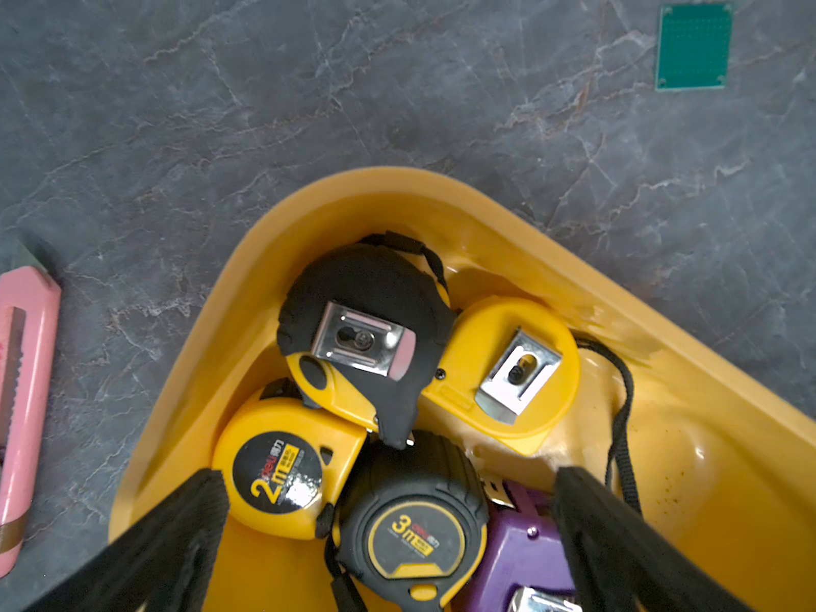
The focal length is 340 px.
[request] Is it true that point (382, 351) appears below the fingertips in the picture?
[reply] no
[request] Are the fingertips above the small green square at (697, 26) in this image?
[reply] no
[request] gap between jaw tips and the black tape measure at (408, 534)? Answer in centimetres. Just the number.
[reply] 5.4
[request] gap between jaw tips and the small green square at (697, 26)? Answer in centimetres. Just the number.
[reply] 20.5
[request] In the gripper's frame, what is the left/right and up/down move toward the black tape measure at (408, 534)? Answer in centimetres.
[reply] 1.0 right / 5.0 down
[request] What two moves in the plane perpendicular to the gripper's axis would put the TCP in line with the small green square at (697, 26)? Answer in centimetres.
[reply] 12.8 right / 11.8 up
